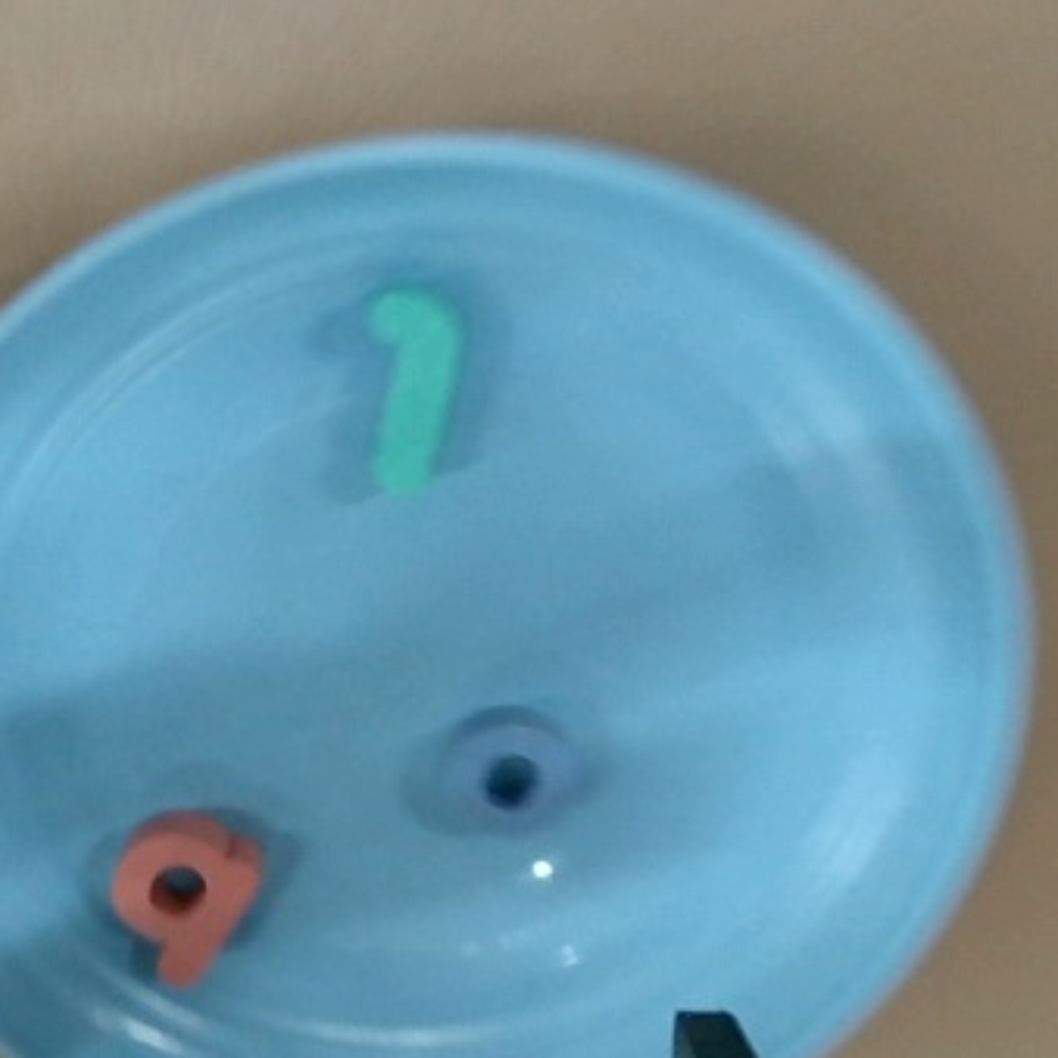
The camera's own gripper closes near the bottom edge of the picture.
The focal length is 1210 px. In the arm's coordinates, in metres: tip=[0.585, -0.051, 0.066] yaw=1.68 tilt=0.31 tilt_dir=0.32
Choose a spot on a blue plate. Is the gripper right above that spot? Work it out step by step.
Blue plate: pixel (694, 566)
Where the gripper would land: (316, 786)
Offset right in the picture ≈ 0.068 m
Offset up in the picture ≈ 0.040 m
Picture right, in the arm's axes = (cos(yaw), sin(yaw)) = (cos(1.68), sin(1.68)) = (-0.109, 0.994)
Picture up, in the arm's axes = (-sin(yaw), cos(yaw)) = (-0.994, -0.109)
Move = offset right × picture right + offset up × picture up = 0.068 × (-0.109, 0.994) + 0.040 × (-0.994, -0.109) = (-0.047, 0.063) m
New position = tip + move = (0.585, -0.051) + (-0.047, 0.063) = (0.538, 0.012) m
Distance to move = √((-0.047)² + 0.063²) = 0.079 m
Lined up (within 0.02 m)? 0.079 ≥ 0.02, so no
